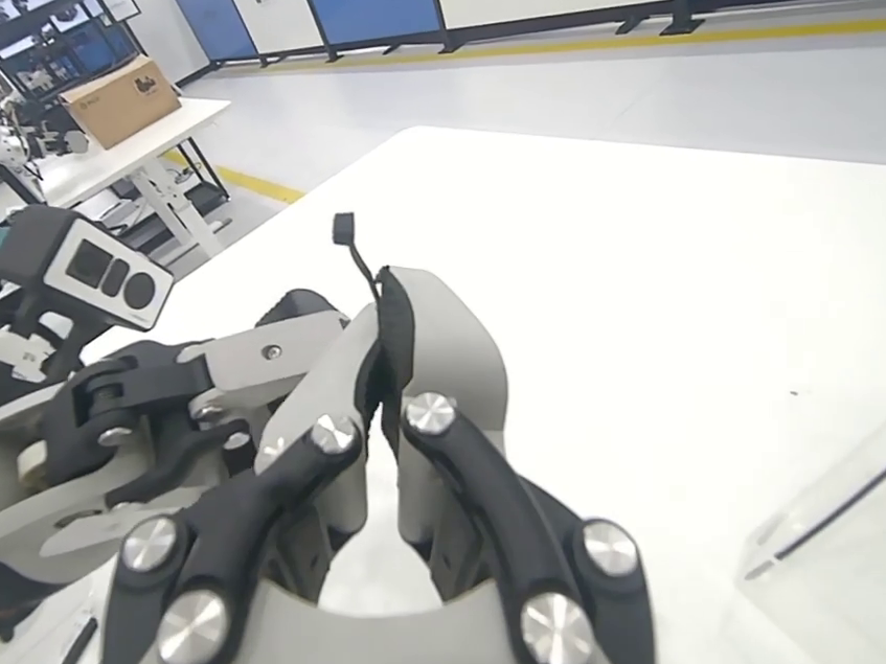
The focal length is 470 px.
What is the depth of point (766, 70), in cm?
155.1
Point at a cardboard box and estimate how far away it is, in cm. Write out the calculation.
Pixel: (121, 102)
Edges: (80, 124), (163, 76)
Size in pixels = sqrt((163 - 80)**2 + (124 - 76)**2) = 96 px
Actual size ~ 29.7 cm
Depth = focal length * actual size / size in pixels = 470 * 29.7 / 96 = 145.4 cm
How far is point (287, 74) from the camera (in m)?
3.714
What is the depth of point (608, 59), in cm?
199.0
